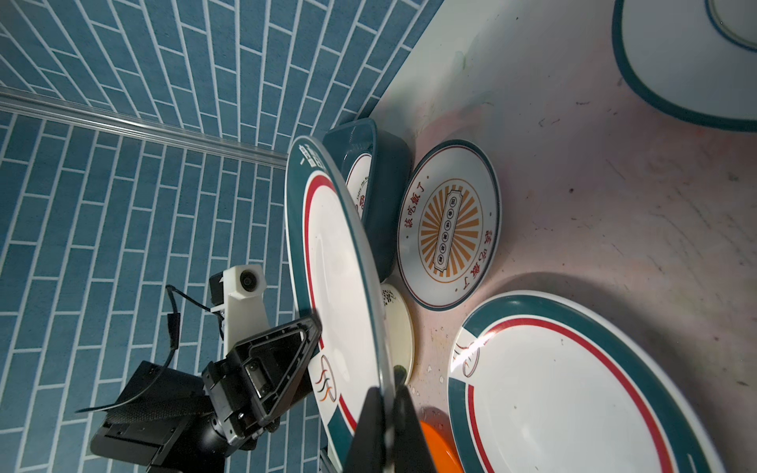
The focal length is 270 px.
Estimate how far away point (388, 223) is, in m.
0.392
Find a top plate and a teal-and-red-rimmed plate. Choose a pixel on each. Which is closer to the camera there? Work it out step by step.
Top plate: pixel (448, 230), depth: about 31.0 cm
Teal-and-red-rimmed plate: pixel (561, 398), depth: about 19.3 cm
Comparison: 19.3 < 31.0
Closer to the camera: teal-and-red-rimmed plate
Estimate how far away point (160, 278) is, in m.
0.613
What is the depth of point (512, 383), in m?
0.225
